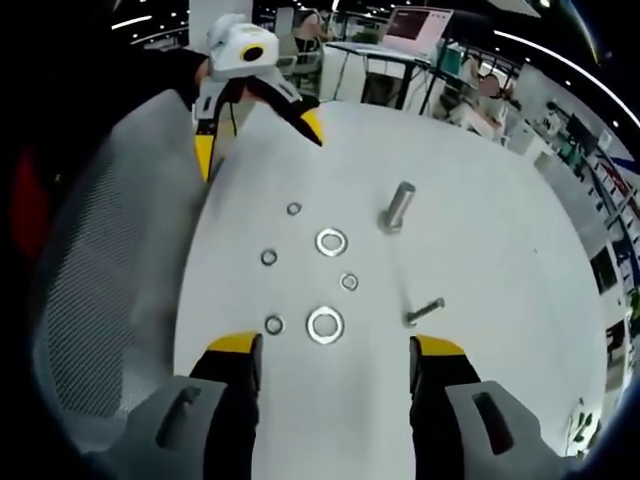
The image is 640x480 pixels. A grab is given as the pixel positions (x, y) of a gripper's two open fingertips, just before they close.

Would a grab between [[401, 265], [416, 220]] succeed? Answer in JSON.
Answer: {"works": false, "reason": "misses"}

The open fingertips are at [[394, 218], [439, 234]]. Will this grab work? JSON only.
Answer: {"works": false, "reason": "slips"}

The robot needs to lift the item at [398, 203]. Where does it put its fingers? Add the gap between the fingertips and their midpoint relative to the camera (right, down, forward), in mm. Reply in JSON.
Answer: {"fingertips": [[382, 198], [413, 215]], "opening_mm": 40, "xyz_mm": [79, -42, 227]}

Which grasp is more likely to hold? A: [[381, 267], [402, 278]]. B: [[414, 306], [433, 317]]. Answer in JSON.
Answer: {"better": "B", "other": "misses"}

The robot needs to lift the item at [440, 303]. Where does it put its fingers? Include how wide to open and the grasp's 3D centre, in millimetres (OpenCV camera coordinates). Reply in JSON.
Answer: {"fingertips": [[409, 290], [437, 335]], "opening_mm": 50, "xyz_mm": [86, 61, 168]}

